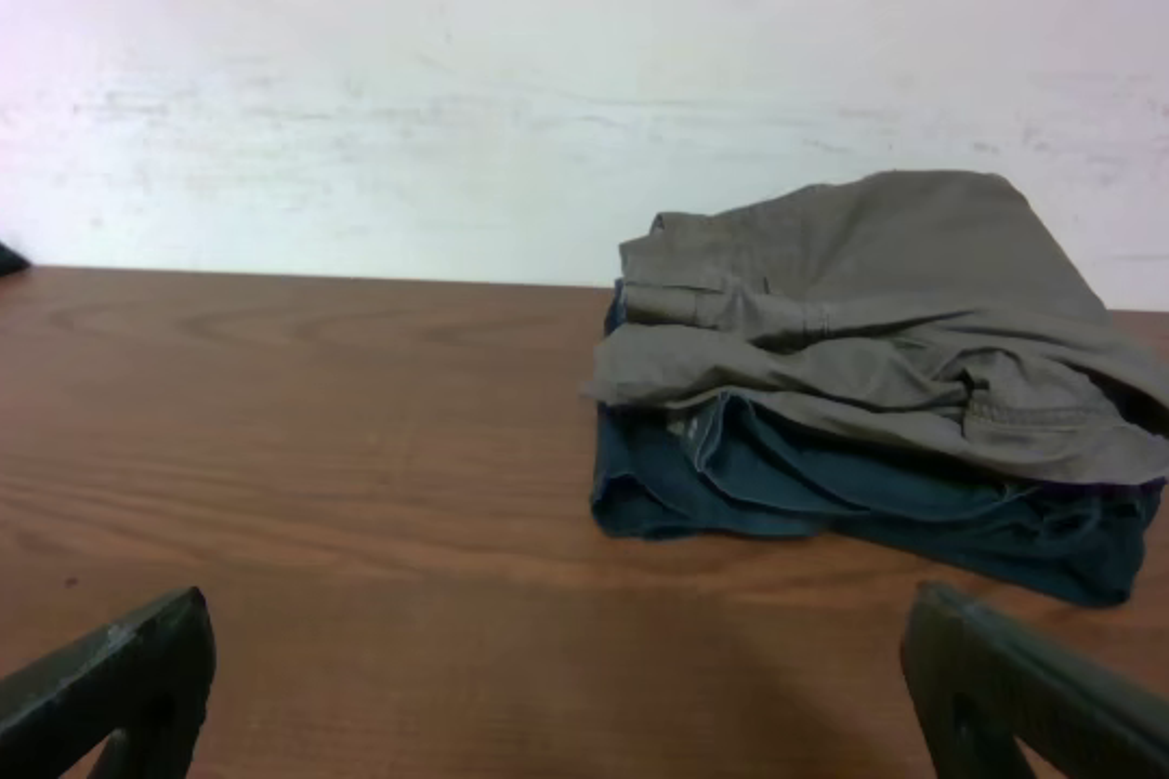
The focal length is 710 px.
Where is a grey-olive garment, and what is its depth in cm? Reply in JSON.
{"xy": [877, 301], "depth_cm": 32.4}
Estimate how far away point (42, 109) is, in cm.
57.9
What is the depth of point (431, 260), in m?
0.619
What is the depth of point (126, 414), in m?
0.440
